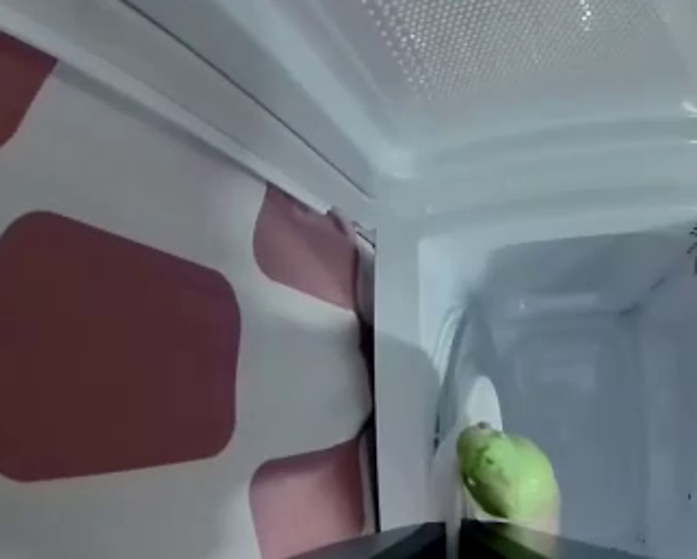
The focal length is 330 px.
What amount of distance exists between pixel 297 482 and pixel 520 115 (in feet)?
0.586

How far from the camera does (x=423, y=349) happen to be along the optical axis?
0.167 m

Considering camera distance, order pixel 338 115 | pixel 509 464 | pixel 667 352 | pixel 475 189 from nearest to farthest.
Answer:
pixel 509 464, pixel 338 115, pixel 475 189, pixel 667 352

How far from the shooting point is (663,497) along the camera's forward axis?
171mm

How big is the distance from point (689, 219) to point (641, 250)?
6.7 centimetres

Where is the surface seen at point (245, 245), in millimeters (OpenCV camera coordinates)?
(-43, -15, 143)

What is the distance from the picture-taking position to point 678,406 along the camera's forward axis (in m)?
0.174

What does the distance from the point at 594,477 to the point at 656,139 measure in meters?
0.364

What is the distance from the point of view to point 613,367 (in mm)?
285

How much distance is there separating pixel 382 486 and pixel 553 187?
17.6 cm

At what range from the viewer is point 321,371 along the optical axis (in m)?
0.166

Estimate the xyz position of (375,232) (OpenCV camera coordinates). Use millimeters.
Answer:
(15, -27, 194)

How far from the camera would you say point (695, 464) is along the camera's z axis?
13.5 cm

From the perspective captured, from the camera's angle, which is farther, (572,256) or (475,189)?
(572,256)

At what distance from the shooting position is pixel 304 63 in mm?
98

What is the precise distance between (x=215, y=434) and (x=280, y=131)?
11.1 centimetres

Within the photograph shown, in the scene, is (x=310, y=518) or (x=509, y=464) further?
(x=310, y=518)

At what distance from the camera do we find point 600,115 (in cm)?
9.9

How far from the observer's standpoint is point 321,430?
155 mm

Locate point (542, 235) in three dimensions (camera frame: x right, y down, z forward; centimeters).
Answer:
(10.8, -3.0, 16.7)

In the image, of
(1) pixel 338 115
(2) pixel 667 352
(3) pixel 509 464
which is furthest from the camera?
(2) pixel 667 352

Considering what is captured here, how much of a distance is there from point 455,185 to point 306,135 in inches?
2.74

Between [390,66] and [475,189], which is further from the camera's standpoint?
[475,189]
